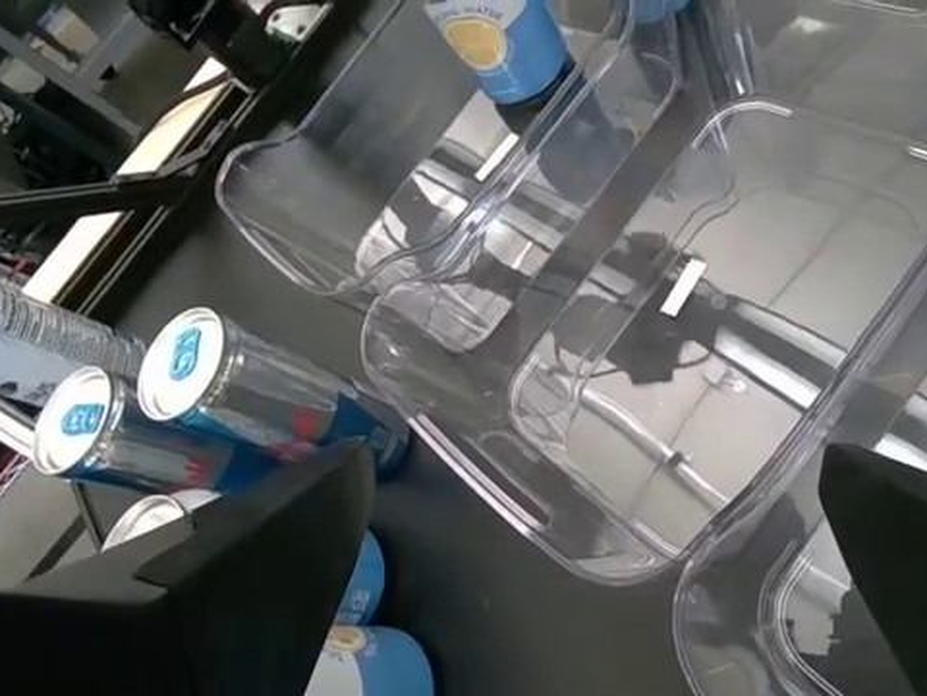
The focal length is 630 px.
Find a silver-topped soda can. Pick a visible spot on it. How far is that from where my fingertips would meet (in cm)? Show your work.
Where the fingertips would meet: pixel (599, 458), depth ~ 10.9 cm
Silver-topped soda can: pixel (226, 385), depth ~ 27.0 cm
Ahead = object depth - fingertip depth = 27.0 - 10.9 = 16.1 cm
Right of the fingertips ~ -14.5 cm
Down from the fingertips ~ -0.4 cm
Distance = sqrt(ahead**2 + right**2 + down**2) = sqrt(16.1**2 + (-14.5)**2 + (-0.4)**2) = 21.7 cm
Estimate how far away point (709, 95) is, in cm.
37.0
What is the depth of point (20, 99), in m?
2.430
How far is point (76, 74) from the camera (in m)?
2.690
